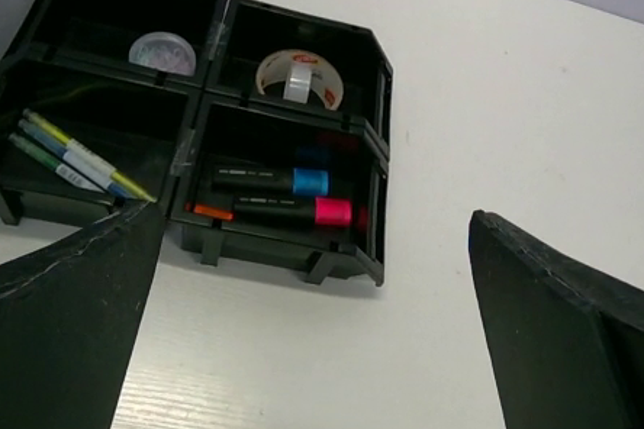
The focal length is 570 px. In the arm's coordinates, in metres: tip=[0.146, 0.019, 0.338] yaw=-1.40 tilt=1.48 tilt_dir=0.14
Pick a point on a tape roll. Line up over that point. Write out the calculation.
Tape roll: pixel (285, 65)
Where the gripper would land: (212, 421)
Offset right in the image ≈ 0.029 m
Offset up in the image ≈ 0.326 m
Image right, in the arm's axes = (cos(yaw), sin(yaw)) = (cos(-1.40), sin(-1.40)) = (0.170, -0.985)
Image up, in the arm's axes = (-sin(yaw), cos(yaw)) = (0.985, 0.170)
Move = offset right · image right + offset up · image up = 0.029 · (0.170, -0.985) + 0.326 · (0.985, 0.170) = (0.326, 0.027) m
Goal = tip + move = (0.146, 0.019) + (0.326, 0.027) = (0.472, 0.046) m
Distance to move = √(0.326² + 0.027²) = 0.327 m
Already lined up (within 0.02 m)? 0.327 ≥ 0.02, so no
